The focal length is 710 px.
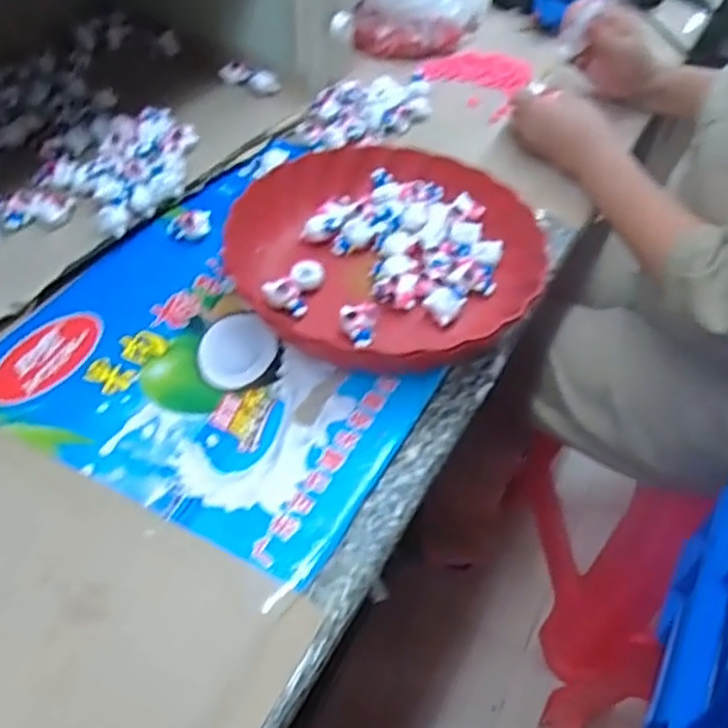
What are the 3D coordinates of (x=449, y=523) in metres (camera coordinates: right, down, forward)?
(0.123, 0.230, 1.031)

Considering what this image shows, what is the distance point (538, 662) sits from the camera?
1086mm

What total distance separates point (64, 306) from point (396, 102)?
0.41 meters

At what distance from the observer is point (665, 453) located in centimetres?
74.3

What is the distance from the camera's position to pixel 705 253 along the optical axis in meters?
0.59

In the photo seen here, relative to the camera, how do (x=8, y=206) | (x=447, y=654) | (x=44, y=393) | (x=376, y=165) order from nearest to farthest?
(x=44, y=393) < (x=8, y=206) < (x=376, y=165) < (x=447, y=654)

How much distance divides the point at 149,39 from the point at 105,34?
0.05 m

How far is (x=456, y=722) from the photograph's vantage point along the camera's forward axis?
1037 mm

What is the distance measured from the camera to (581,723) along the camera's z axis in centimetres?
89.3

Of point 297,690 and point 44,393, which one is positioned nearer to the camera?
point 297,690

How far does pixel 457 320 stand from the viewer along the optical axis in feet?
1.83

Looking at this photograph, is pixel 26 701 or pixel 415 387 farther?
pixel 415 387

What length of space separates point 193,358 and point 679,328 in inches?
19.54

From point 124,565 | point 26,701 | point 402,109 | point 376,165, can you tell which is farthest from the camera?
point 402,109

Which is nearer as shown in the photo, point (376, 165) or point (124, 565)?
point (124, 565)

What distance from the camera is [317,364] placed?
52.8 cm

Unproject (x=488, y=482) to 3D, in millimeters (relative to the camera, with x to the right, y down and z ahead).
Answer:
(178, 169, 1016)

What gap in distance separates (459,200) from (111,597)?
1.346ft

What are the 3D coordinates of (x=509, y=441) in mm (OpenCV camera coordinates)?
(205, 109, 1005)

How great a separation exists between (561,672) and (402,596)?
26.2 cm

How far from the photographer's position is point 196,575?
41.8 cm

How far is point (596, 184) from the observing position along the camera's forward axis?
67.6 centimetres

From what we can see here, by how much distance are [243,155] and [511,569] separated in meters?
0.80
